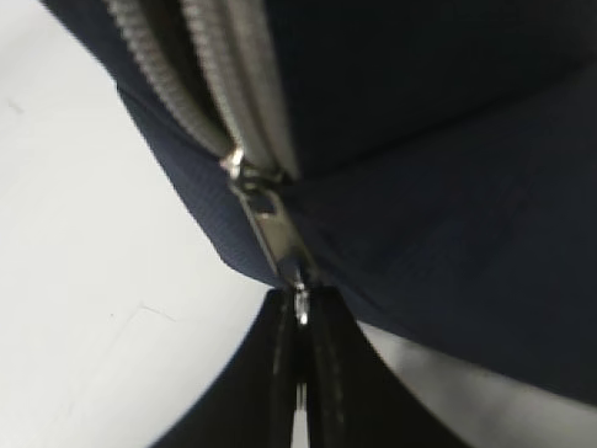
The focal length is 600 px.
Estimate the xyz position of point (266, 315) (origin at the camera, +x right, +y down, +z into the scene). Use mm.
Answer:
(-5, 16, 104)

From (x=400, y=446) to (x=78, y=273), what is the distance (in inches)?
8.28

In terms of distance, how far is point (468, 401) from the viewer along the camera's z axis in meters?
0.160

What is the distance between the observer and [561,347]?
0.473 ft

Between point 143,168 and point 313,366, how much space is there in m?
0.205

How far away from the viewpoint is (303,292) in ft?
0.381

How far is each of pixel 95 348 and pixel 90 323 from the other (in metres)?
0.013

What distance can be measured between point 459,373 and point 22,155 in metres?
0.268

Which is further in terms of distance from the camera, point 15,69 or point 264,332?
point 15,69

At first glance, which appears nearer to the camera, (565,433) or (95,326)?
(565,433)

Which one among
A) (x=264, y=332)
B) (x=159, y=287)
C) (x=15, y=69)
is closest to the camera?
(x=264, y=332)

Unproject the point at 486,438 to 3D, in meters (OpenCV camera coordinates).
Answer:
(0.047, 0.053, 0.152)

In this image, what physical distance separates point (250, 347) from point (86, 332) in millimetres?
156

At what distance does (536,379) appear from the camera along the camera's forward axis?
0.150 m

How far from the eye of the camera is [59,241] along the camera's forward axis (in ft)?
0.892

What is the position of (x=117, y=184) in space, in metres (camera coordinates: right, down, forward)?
(-0.084, -0.019, 0.282)

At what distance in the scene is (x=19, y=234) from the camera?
287 mm

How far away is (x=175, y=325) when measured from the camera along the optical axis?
0.215m

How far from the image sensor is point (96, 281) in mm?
246

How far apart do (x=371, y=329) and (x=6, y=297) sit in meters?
0.167

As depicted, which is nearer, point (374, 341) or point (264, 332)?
point (264, 332)

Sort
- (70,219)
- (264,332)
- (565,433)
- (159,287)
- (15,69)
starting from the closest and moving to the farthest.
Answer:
(264,332) < (565,433) < (159,287) < (70,219) < (15,69)

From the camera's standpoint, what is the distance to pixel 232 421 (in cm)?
7.5
